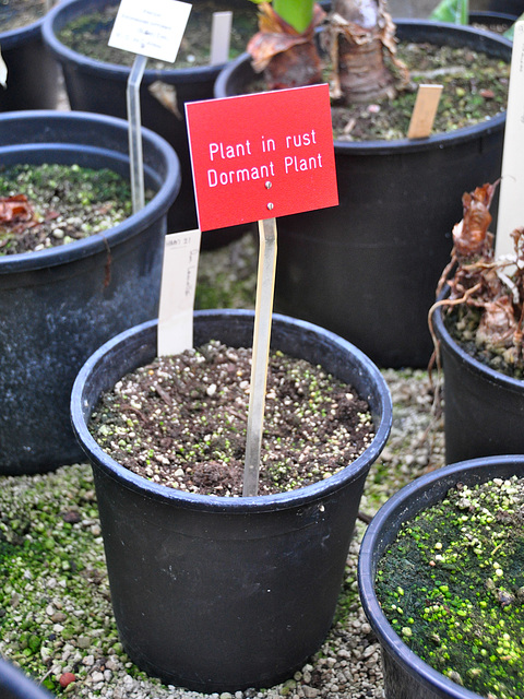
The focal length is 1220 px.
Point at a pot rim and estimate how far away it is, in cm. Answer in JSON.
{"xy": [228, 501], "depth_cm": 80.5}
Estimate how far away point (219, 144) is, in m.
0.768
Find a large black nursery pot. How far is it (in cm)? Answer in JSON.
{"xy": [225, 546], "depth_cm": 83.1}
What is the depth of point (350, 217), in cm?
118.6
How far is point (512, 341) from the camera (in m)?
0.965
